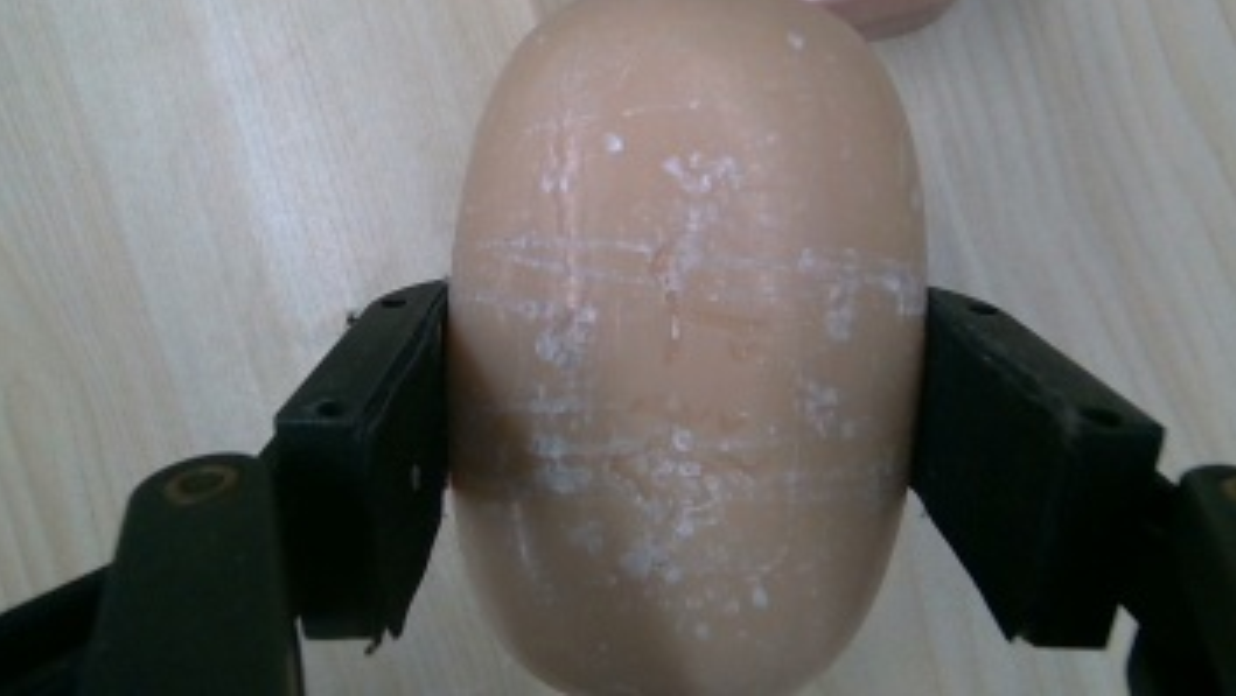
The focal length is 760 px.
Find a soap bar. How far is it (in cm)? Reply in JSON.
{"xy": [688, 309], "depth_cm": 7.6}
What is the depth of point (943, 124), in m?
0.17
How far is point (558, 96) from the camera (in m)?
0.08
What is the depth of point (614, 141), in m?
0.08
